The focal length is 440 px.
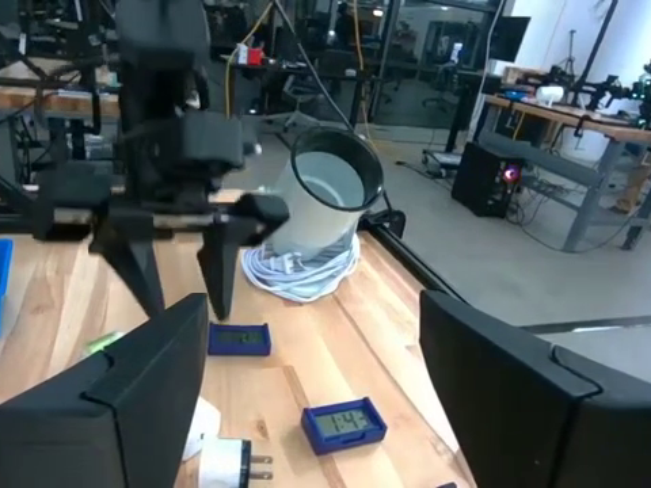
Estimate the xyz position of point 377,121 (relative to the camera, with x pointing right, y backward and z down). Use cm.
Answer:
(55.9, -493.0, -134.8)

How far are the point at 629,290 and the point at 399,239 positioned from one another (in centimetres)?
270.1

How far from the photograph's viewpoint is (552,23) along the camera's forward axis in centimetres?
374.3

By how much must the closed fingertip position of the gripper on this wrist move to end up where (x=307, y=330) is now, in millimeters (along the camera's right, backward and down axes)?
(-21, -375, 76)

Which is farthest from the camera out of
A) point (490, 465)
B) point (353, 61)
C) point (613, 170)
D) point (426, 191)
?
point (353, 61)

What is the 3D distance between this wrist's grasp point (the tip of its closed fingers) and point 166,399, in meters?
0.045

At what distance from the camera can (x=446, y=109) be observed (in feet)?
16.377

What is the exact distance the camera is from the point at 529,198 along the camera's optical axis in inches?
140.60

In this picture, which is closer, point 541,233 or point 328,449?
point 328,449

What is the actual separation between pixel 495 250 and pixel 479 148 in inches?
35.26

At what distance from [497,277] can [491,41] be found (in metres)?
2.093

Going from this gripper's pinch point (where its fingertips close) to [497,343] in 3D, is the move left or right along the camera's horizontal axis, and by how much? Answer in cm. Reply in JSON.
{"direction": "right", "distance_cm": 3.0}

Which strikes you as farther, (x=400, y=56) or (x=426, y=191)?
(x=400, y=56)

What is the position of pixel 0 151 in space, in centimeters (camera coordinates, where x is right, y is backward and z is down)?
(-110.7, -139.4, -31.7)

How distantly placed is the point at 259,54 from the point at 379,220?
334.0 cm

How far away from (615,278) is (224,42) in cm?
337.9

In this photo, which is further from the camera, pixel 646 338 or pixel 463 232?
pixel 463 232

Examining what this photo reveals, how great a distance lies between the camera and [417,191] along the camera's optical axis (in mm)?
3879

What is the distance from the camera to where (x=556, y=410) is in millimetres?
65

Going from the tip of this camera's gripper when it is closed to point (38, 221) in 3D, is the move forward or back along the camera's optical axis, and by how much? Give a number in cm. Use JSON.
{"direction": "forward", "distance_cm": 15.3}

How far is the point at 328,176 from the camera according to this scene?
52.7 centimetres

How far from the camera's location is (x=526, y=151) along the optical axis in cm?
346.5

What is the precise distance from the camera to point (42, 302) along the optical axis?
43.9cm

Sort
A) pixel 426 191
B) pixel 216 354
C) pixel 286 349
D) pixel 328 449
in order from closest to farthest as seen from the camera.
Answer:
pixel 328 449 < pixel 216 354 < pixel 286 349 < pixel 426 191

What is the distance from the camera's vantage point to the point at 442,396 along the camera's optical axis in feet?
0.320

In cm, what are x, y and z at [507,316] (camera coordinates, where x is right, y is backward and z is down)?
(90.1, -230.4, 36.1)

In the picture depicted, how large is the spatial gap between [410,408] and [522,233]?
3.255 meters
